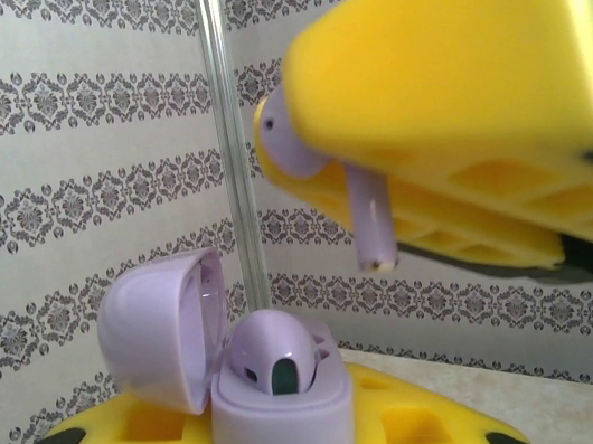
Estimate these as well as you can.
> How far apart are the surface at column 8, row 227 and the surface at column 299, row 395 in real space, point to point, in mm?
about 546 mm
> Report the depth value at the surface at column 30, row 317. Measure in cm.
about 51.9 cm
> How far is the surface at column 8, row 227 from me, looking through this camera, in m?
about 0.498 m
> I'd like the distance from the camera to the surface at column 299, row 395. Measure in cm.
about 6.9 cm
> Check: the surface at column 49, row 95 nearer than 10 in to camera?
no
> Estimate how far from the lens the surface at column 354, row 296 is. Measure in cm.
about 81.9 cm
